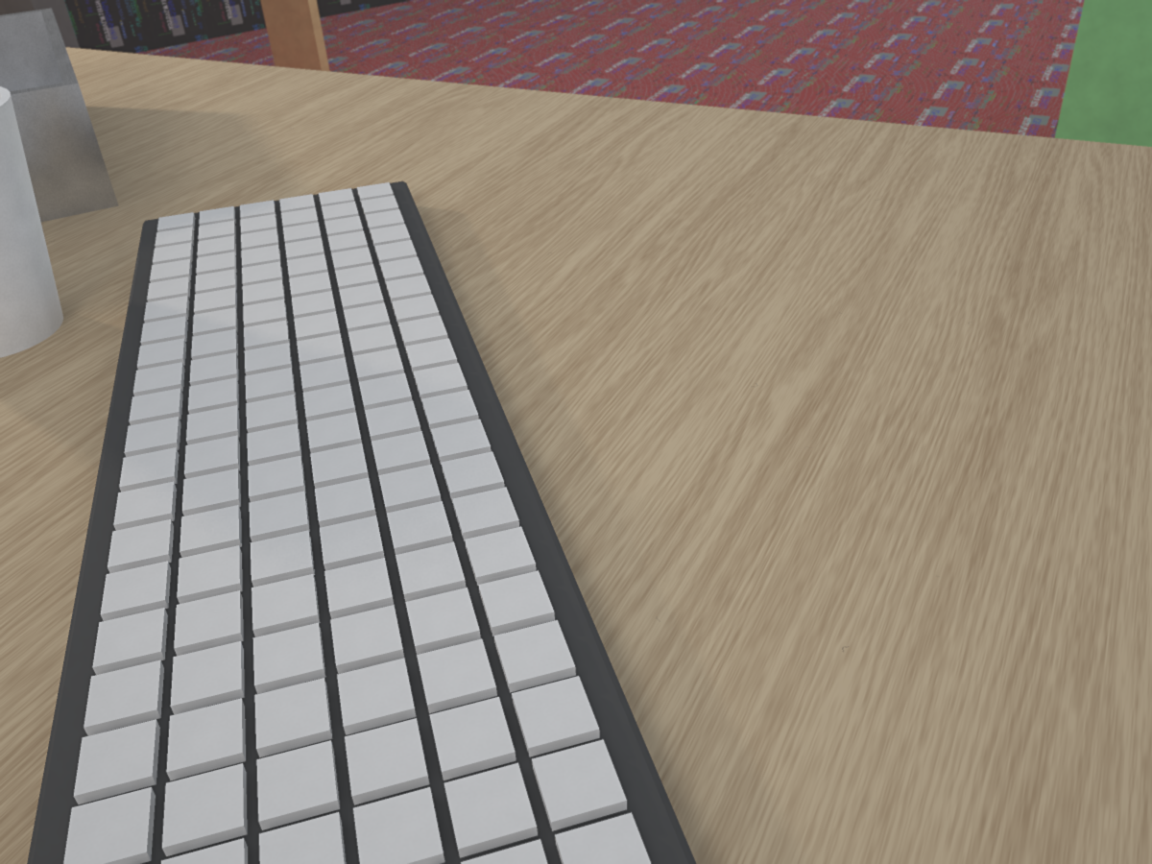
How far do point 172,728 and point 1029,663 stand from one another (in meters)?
0.206

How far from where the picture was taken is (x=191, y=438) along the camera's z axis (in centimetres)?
32.5

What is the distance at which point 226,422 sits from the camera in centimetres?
33.2

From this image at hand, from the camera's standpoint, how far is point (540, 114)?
0.641 m

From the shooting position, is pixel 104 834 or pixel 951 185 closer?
pixel 104 834

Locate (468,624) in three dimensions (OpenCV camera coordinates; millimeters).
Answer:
(-27, 48, 250)

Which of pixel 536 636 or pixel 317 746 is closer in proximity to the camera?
pixel 317 746

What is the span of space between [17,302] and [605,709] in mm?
314

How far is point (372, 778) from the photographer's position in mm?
214

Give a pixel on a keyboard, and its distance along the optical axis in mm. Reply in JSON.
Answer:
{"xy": [327, 579], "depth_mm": 266}

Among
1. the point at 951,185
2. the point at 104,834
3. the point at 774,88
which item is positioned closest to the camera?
the point at 104,834

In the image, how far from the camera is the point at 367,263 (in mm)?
430

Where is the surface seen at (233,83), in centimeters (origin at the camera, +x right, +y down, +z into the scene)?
(-25.3, -25.8, 74.5)

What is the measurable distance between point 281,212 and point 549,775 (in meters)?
0.352

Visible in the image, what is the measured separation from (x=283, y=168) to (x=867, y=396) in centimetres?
38.3

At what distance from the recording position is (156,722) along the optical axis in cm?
23.0

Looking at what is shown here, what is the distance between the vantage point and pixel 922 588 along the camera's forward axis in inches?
10.82

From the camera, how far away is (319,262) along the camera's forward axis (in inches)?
17.02
